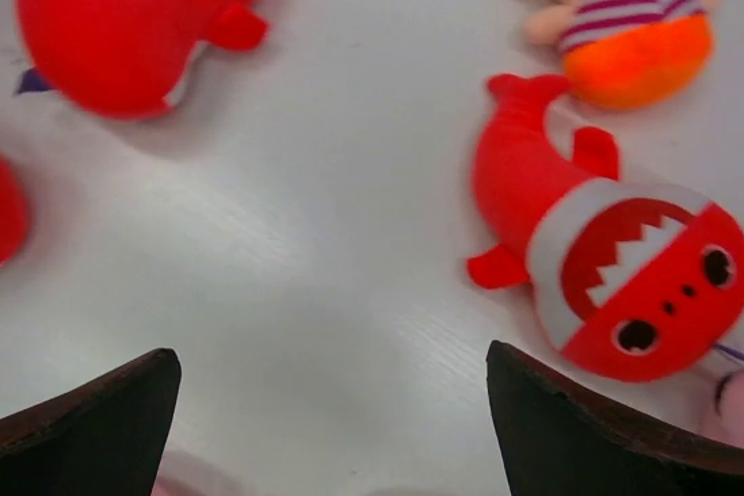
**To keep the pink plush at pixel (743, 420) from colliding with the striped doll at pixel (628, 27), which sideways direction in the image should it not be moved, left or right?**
left

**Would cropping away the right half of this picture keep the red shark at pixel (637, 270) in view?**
no

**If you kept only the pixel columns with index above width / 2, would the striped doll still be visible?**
yes

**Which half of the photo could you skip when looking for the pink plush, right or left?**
left

